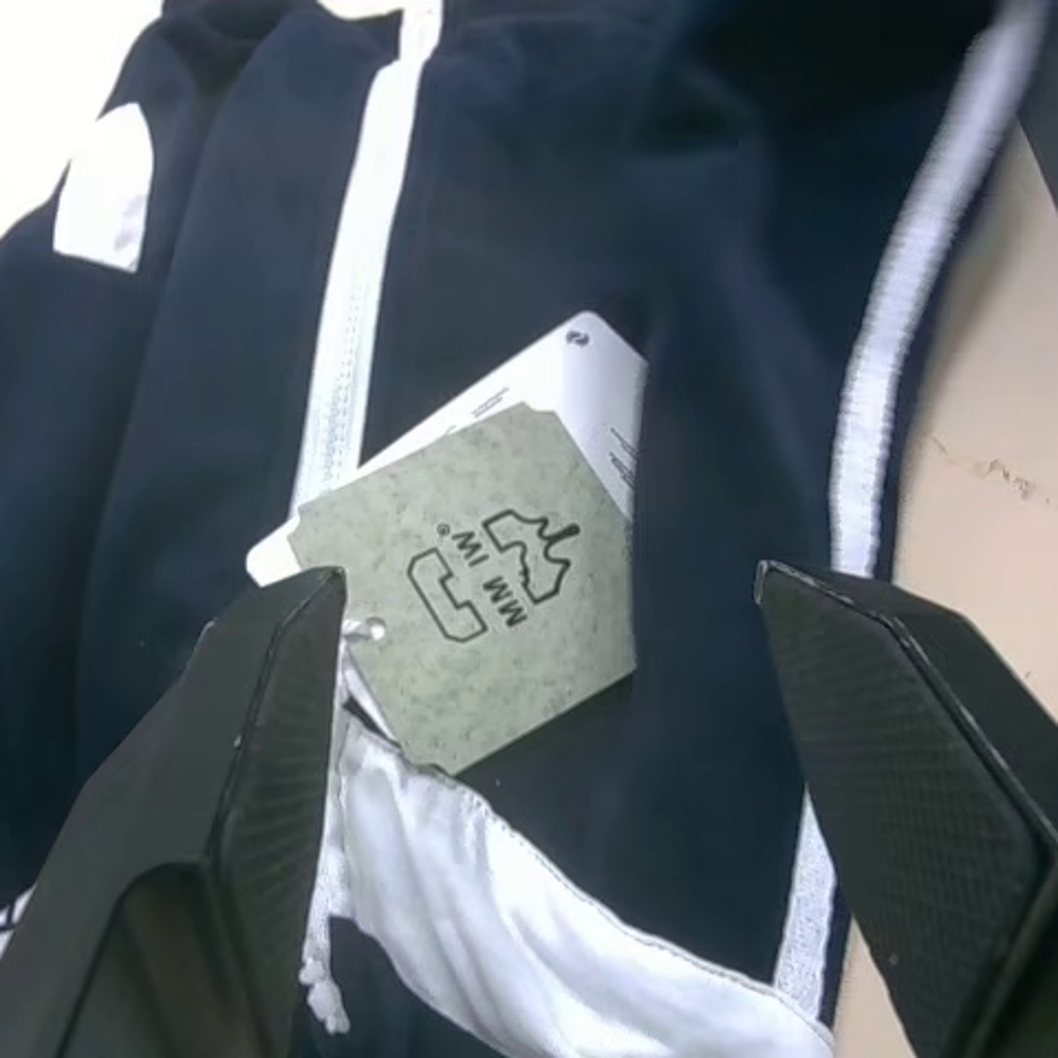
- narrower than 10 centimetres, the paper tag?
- Yes.
